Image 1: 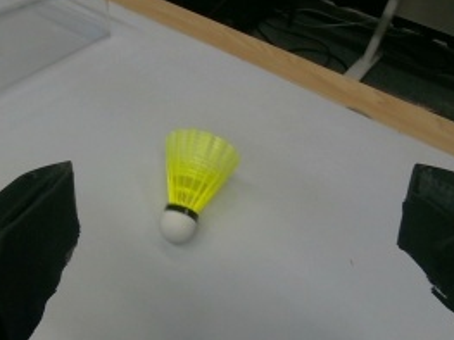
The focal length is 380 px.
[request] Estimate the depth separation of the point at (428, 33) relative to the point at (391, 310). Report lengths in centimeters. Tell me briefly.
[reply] About 160.1 centimeters further away.
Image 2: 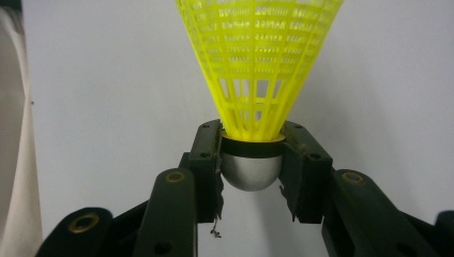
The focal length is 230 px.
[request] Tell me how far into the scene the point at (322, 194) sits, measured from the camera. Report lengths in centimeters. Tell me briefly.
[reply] Roughly 7.0 centimeters.
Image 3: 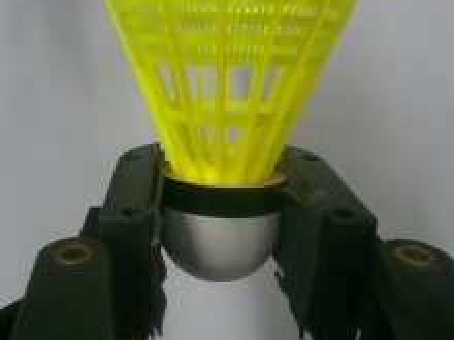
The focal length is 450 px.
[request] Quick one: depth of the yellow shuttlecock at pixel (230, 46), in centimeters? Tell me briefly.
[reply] Its depth is about 6.3 centimeters.
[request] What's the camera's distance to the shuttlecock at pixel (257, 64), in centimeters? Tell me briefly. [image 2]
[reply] It's about 6.2 centimeters away.
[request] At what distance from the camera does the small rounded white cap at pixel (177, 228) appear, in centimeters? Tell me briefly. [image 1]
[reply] I'd estimate 27.3 centimeters.
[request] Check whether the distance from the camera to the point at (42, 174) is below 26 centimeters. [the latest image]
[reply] Yes.
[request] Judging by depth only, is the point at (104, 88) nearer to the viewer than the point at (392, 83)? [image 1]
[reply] Yes.
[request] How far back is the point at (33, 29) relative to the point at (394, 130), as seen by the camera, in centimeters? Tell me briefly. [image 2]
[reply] Around 3.2 centimeters, I think.
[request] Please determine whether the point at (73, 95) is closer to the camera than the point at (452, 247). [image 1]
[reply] No.
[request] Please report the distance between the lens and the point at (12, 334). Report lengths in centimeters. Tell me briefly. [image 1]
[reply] It's roughly 6.0 centimeters from the lens.
